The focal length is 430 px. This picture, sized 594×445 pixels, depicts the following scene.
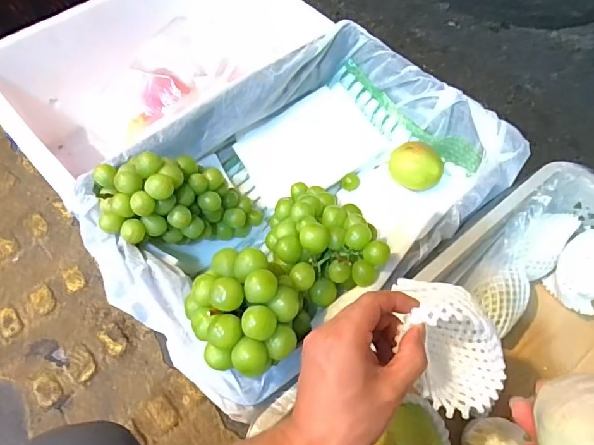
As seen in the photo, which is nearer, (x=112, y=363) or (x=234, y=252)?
(x=234, y=252)

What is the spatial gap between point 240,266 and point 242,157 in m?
0.296

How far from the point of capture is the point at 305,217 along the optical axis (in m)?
0.485

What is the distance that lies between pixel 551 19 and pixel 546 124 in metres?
0.489

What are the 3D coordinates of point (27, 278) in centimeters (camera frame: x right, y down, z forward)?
(-48.8, 10.1, 78.7)

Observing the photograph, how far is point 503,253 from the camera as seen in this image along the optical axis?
21.70 inches

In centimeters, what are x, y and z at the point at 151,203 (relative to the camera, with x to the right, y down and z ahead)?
(-16.4, -2.2, 48.8)

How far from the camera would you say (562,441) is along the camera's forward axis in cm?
25.3

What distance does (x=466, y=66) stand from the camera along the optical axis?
123.8cm

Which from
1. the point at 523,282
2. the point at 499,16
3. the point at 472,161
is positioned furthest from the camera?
the point at 499,16

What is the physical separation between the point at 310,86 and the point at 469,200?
1.132 feet

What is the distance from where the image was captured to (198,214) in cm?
55.8

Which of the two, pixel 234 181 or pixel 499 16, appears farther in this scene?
pixel 499 16

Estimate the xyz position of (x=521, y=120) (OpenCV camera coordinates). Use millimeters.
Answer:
(591, -269, 1146)

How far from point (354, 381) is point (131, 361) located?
53.7 centimetres

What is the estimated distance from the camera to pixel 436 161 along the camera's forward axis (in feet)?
2.071

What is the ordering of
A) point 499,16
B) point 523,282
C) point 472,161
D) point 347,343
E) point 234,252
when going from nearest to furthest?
point 347,343 < point 234,252 < point 523,282 < point 472,161 < point 499,16

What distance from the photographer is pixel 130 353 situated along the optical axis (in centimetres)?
71.9

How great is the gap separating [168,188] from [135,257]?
85 mm

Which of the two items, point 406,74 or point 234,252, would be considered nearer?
point 234,252

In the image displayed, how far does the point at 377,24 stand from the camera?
1.346 meters

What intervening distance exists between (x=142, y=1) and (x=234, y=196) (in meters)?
0.579

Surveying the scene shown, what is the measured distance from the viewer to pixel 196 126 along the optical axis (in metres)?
0.606
